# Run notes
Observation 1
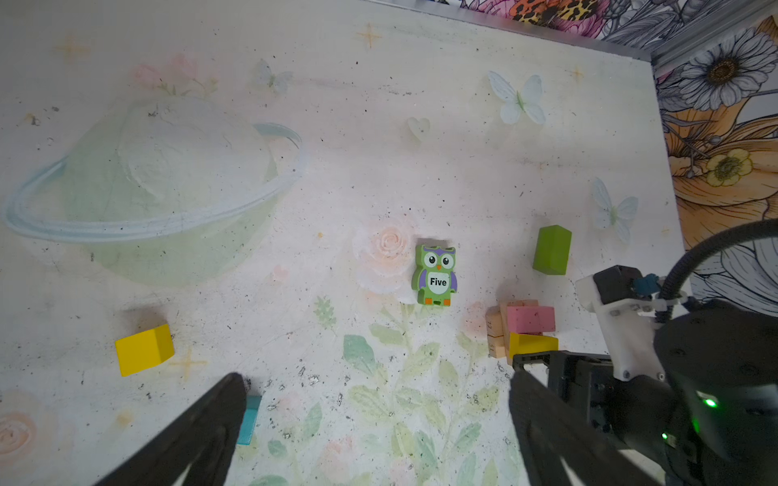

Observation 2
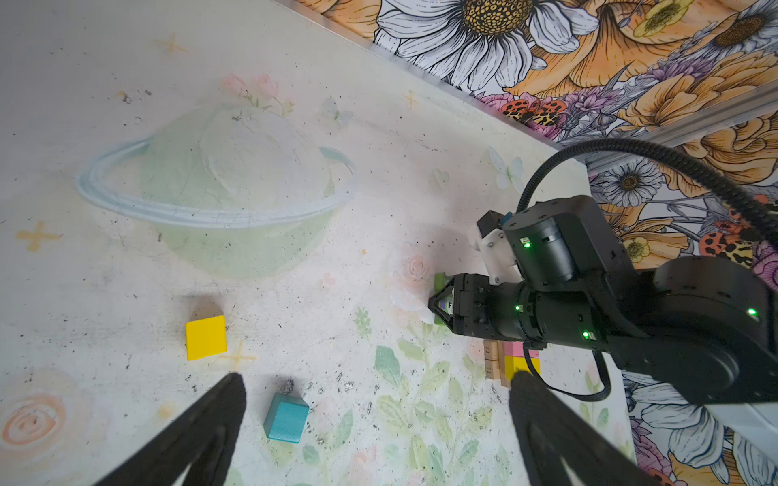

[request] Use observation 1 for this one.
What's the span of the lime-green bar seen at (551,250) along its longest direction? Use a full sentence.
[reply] The span of the lime-green bar seen at (551,250) along its longest direction is 6.7 cm.
